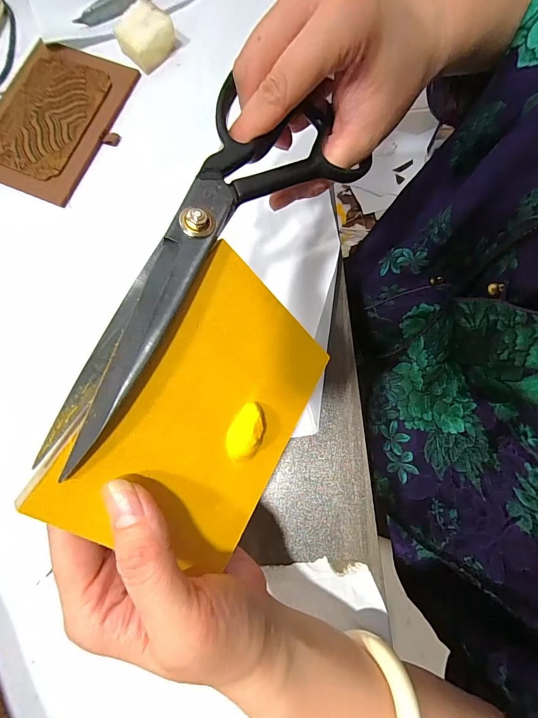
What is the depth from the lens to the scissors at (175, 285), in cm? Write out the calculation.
Edge pixels: (370, 160), (60, 481)
Actual span across the view ≈ 20.9 cm
Span in pixels = √((370 - 60)² + (481 - 160)²) = 446 px
Focal length ≈ 350 px
Depth = focal length × actual span / span in pixels = 350 × 20.9 / 446 = 16.4 cm
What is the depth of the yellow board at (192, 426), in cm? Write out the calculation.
Edge pixels: (226, 242), (33, 518)
Actual span across the view ≈ 16.4 cm
Span in pixels = √((226 - 33)² + (518 - 242)²) = 337 px
Depth = focal length × actual span / span in pixels = 350 × 16.4 / 337 = 17.0 cm
